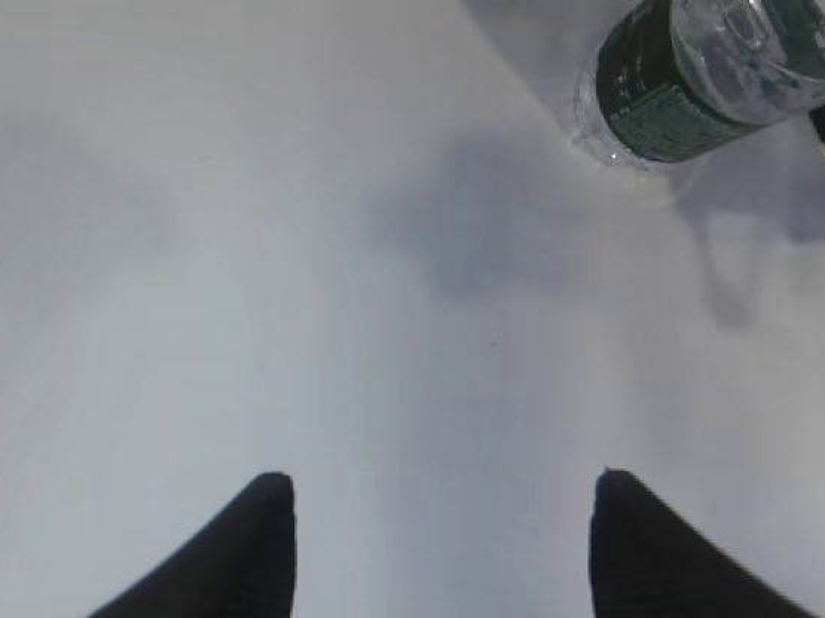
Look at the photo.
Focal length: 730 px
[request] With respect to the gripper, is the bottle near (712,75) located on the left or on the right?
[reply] right
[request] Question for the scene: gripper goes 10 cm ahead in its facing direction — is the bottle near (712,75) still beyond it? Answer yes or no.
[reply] yes
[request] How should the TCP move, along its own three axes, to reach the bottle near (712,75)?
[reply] 8.4 cm right / 6.9 cm up / 14.3 cm forward
